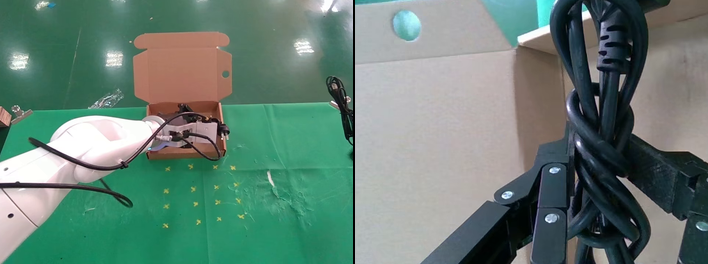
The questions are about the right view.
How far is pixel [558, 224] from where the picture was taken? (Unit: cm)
Roughly 9.1 cm.
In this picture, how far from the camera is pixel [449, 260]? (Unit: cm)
Roughly 8.7 cm.
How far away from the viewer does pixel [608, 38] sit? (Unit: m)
Roughly 0.120 m.
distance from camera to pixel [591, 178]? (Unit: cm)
Roughly 13.0 cm.
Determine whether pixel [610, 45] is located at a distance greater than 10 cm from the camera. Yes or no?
Yes.
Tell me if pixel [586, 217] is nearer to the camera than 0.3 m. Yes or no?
Yes.
